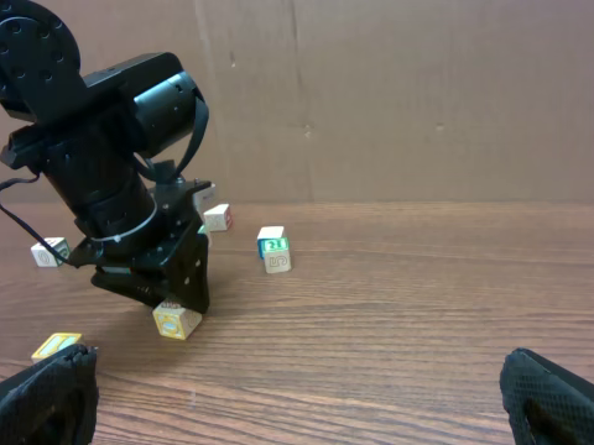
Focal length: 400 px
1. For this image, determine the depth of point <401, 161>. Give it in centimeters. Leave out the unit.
59.3
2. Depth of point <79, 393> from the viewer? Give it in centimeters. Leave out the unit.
9.0
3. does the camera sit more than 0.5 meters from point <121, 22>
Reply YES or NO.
YES.
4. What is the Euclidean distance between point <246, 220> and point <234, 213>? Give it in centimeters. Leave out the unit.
4.0
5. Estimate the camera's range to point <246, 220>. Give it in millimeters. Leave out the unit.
620
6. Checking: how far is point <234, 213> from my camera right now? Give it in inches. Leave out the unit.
25.6
